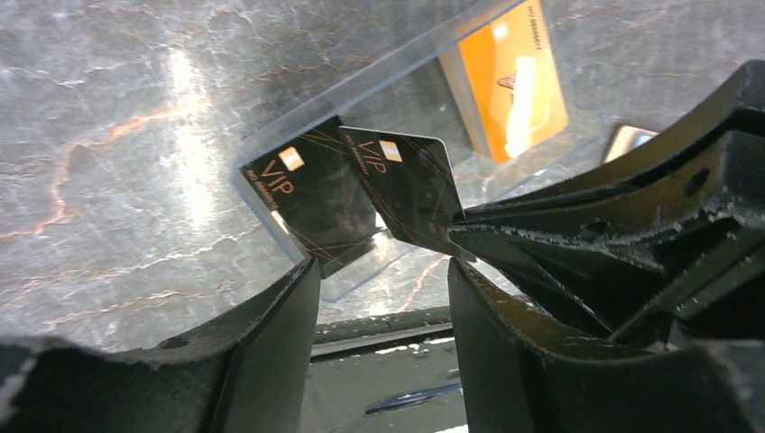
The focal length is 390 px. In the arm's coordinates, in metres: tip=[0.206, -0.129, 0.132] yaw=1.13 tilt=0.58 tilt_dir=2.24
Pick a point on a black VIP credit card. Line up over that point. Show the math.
Black VIP credit card: at (304, 180)
Going straight down, the gripper lands at: (344, 201)
Error right in the image ≈ -0.022 m
Error up in the image ≈ 0.014 m
Image right, in the arm's axes = (cos(yaw), sin(yaw)) = (cos(1.13), sin(1.13)) = (0.427, 0.904)
Image up, in the arm's axes = (-sin(yaw), cos(yaw)) = (-0.904, 0.427)
Move = error right × image right + error up × image up = -0.022 × (0.427, 0.904) + 0.014 × (-0.904, 0.427) = (-0.022, -0.014) m
Target = tip + move = (0.206, -0.129) + (-0.022, -0.014) = (0.184, -0.143) m
Distance to move = √((-0.022)² + (-0.014)²) = 0.026 m
Already lined up (within 0.02 m)? 0.026 ≥ 0.02, so no
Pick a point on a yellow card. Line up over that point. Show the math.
Yellow card: at (508, 62)
Going straight down, the gripper lands at: (344, 201)
Error right in the image ≈ 0.100 m
Error up in the image ≈ 0.074 m
Image right, in the arm's axes = (cos(yaw), sin(yaw)) = (cos(1.13), sin(1.13)) = (0.427, 0.904)
Image up, in the arm's axes = (-sin(yaw), cos(yaw)) = (-0.904, 0.427)
Move = error right × image right + error up × image up = 0.100 × (0.427, 0.904) + 0.074 × (-0.904, 0.427) = (-0.024, 0.122) m
Target = tip + move = (0.206, -0.129) + (-0.024, 0.122) = (0.182, -0.007) m
Distance to move = √((-0.024)² + 0.122²) = 0.124 m
Already lined up (within 0.02 m)? 0.124 ≥ 0.02, so no
